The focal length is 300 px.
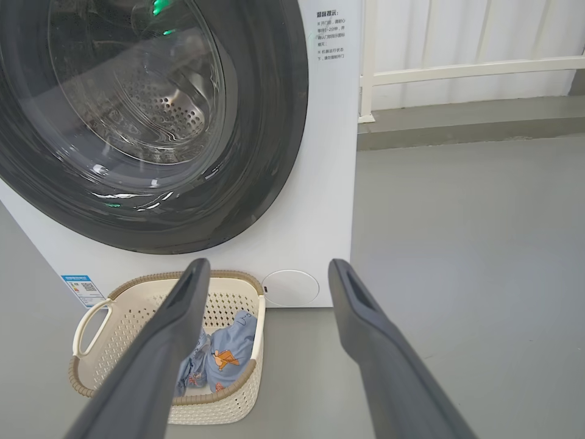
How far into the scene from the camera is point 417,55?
3.638 ft

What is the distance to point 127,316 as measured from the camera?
0.503 metres

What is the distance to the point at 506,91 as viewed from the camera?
1.251 metres

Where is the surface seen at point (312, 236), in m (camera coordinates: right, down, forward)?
(0.030, 0.027, 0.469)

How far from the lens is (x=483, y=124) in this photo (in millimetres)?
1100

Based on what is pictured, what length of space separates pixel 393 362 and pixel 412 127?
3.883 ft

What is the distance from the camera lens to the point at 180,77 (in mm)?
368

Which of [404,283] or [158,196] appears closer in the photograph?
[158,196]

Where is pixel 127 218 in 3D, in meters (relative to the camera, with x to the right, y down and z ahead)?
(-0.241, -0.001, 0.419)

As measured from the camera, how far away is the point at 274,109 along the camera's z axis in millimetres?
315

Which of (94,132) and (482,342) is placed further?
(482,342)

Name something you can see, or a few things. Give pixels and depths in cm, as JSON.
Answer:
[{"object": "basket", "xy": [95, 371], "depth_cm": 42.0}, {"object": "door", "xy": [266, 122], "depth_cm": 32.8}, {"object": "white railing", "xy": [479, 67], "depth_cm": 108.7}]

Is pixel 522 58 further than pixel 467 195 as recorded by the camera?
Yes

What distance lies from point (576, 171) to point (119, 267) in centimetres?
121.0

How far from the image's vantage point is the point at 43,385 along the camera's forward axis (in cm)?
48.8

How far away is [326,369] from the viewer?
19.72 inches

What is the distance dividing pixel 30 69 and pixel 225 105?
256 millimetres

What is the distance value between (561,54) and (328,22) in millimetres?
1241
